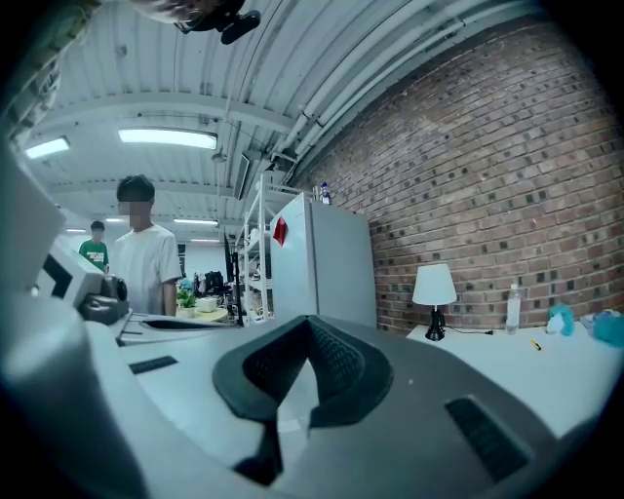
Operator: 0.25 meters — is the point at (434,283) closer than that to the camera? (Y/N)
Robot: N.
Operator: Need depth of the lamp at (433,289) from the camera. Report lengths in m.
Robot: 0.515 meters.
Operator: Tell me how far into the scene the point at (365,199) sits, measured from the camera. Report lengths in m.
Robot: 1.104 meters.
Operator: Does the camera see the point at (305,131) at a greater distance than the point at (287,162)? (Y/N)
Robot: N.
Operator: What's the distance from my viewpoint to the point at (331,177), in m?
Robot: 1.472 meters.
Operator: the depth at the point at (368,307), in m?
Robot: 0.857 meters.
